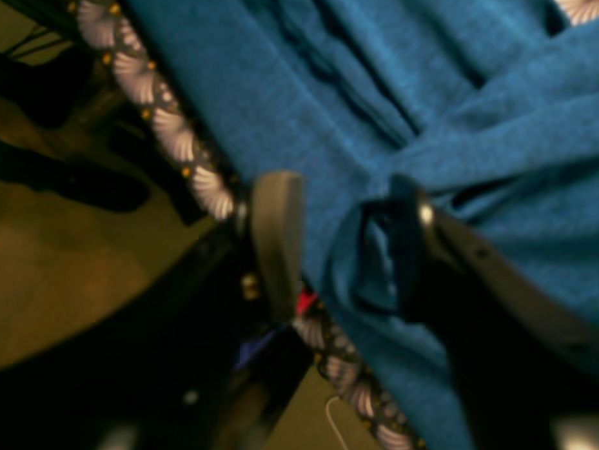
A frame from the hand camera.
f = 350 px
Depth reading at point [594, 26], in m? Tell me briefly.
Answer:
Point [594, 26] sits about 0.135 m away.
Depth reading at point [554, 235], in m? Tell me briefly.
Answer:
Point [554, 235] sits about 0.123 m away.
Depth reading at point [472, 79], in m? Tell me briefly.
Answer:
Point [472, 79] sits about 0.157 m away.
